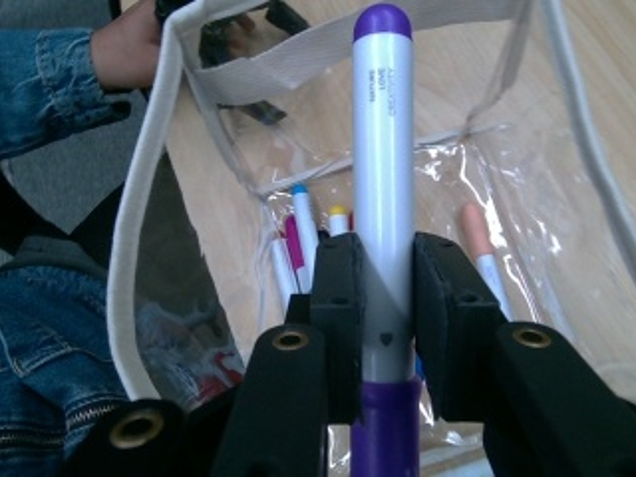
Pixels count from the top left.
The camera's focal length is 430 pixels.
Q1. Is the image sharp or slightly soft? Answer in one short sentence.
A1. The image is slightly soft and grainy.

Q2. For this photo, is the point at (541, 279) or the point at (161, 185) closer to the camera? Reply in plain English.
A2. Should be the point at (541, 279).

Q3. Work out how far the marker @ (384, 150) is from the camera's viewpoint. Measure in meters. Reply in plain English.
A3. The camera is 0.113 m from the marker @ (384, 150).

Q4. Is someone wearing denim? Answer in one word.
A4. Yes

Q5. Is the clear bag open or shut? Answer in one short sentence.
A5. The clear bag is open.

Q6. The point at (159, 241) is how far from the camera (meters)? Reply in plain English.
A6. About 0.440 m from the camera.

